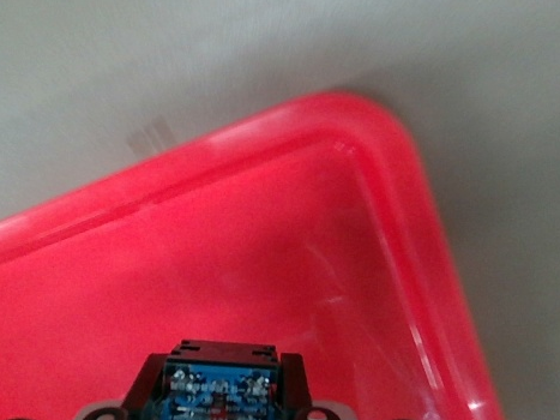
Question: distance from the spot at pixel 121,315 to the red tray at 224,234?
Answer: roughly 79 mm

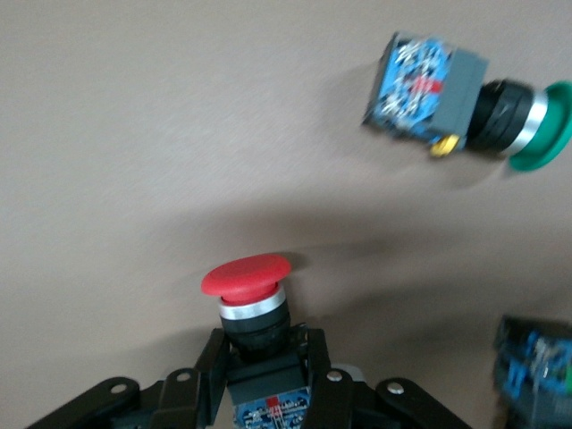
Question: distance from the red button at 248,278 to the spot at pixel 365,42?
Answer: roughly 122 mm

